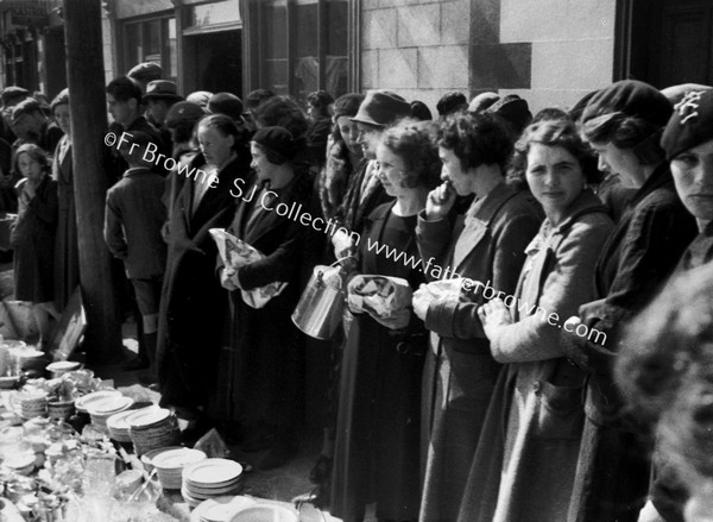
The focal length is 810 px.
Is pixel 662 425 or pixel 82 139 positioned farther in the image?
pixel 82 139

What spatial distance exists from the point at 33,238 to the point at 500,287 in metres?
4.62

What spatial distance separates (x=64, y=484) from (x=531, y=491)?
2.14 metres

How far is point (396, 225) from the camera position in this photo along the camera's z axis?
334 centimetres

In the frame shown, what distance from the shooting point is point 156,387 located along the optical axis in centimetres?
548

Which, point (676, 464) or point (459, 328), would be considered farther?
point (459, 328)

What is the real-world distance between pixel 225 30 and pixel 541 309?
7.61 metres

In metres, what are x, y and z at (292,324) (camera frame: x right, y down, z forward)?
(-0.33, 0.33, 4.27)

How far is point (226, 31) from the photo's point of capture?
9.44 meters

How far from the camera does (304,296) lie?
12.2 feet

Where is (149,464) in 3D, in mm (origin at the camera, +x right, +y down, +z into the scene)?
(-1051, 1030, 4121)

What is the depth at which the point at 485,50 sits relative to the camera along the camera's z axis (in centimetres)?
591

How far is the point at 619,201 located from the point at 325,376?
2145 millimetres

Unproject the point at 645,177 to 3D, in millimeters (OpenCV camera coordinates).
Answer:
(864, -248, 2428)

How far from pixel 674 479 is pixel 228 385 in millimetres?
3044

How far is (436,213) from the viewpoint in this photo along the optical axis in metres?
3.12

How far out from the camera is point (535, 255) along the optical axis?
272 cm

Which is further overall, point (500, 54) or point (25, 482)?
point (500, 54)

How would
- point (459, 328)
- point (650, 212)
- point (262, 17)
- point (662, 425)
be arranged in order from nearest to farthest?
point (662, 425) → point (650, 212) → point (459, 328) → point (262, 17)

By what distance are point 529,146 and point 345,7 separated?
5215 millimetres

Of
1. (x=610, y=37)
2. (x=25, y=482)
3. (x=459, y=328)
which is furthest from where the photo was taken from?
(x=610, y=37)

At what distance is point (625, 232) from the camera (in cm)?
233

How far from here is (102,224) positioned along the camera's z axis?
598 centimetres
